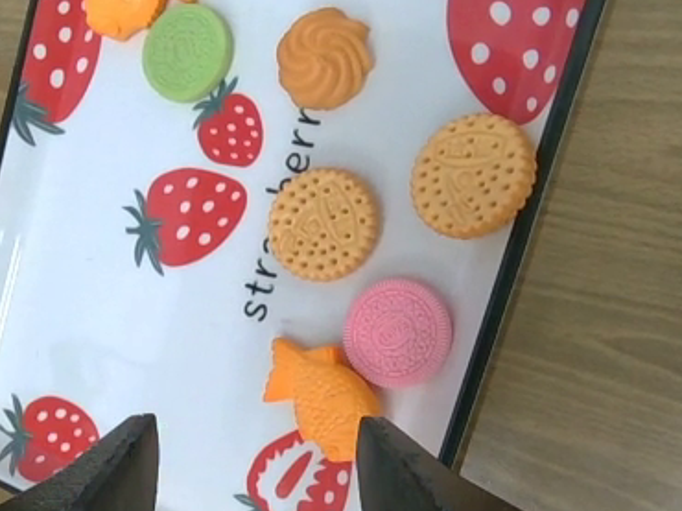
Query: Say whether the arm needs to shift left or right to align with the pink disc at (397, 325).
Result: right
Query: Does the direction the gripper faces take it within 2 centimetres of the green disc at (187, 45)? Yes or no?
Result: no
Query: how far is the orange swirl off the gripper centerline, left or right? A rough figure will do.
Result: right: 3 centimetres
Query: Is the white tray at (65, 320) positioned to the left or right of the gripper in this frame?
Result: left
